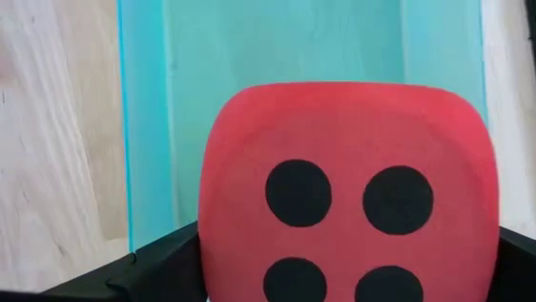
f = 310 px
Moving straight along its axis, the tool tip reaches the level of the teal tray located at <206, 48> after 121 millimetres.
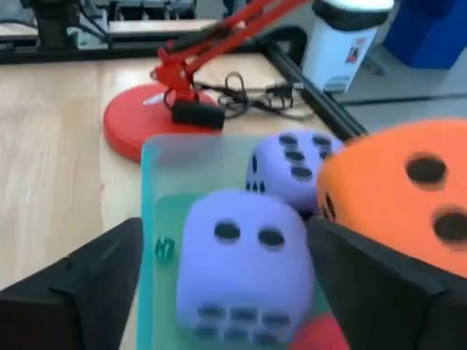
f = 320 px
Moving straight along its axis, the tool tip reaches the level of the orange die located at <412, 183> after 38 millimetres.
